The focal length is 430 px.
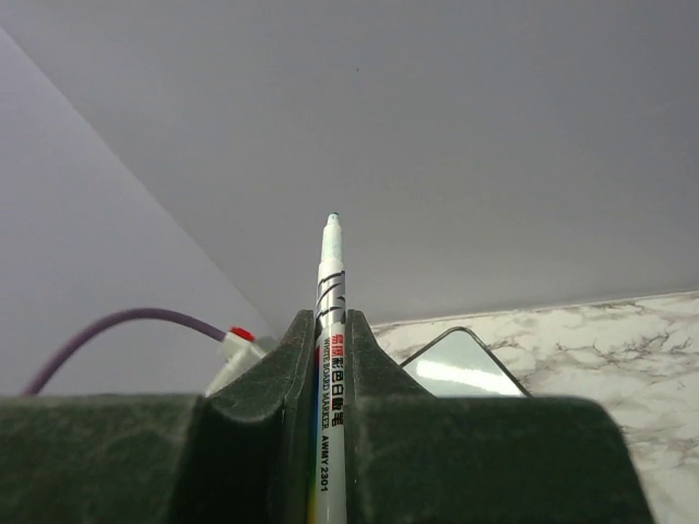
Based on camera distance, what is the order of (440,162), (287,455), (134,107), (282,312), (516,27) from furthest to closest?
1. (282,312)
2. (134,107)
3. (440,162)
4. (516,27)
5. (287,455)

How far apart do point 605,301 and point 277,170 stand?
602 millimetres

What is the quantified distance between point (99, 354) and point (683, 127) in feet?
3.165

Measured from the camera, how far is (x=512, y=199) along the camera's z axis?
649 mm

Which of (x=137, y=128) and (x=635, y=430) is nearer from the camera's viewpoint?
(x=635, y=430)

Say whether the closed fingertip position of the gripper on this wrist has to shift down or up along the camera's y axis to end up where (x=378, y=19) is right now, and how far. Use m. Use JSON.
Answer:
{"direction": "up", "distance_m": 0.335}

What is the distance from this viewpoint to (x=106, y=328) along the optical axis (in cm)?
78.6

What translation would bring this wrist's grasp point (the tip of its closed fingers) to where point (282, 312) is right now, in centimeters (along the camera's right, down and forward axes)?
(-17.0, 10.2, 92.8)

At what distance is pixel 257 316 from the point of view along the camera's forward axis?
110.9 centimetres

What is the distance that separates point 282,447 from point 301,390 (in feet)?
0.078

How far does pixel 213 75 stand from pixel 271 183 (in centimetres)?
20.5

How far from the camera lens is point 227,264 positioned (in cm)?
102.3

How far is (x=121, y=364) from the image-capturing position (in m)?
0.814

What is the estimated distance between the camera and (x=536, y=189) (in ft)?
2.049

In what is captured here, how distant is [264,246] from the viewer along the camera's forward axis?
3.046 ft

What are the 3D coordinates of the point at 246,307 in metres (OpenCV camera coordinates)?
(-0.268, 0.108, 1.084)

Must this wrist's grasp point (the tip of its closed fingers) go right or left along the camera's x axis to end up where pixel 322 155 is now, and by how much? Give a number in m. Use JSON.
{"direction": "left", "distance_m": 0.044}

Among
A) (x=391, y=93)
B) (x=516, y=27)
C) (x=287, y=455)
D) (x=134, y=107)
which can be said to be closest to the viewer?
(x=287, y=455)

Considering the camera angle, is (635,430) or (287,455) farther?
(635,430)

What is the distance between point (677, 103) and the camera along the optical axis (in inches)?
19.45

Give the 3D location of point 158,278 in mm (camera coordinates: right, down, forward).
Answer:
(-411, 31, 907)

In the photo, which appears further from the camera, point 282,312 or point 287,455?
point 282,312

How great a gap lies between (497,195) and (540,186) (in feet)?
0.204

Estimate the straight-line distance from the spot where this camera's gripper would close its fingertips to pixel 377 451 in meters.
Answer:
0.111

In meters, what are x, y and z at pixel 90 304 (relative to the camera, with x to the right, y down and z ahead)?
(-0.487, 0.073, 0.788)

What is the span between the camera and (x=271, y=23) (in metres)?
0.596

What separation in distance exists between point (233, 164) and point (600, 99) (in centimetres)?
59.7
